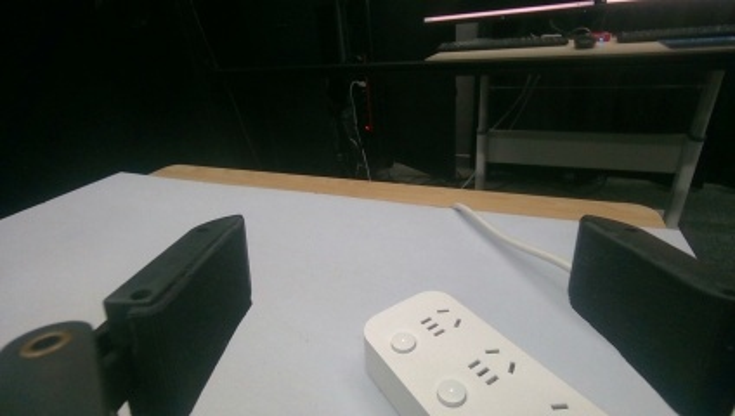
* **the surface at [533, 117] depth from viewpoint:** 2.01 metres
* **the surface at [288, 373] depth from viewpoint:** 0.25 metres
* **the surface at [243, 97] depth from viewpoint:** 1.66 metres
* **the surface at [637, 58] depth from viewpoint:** 0.91 metres
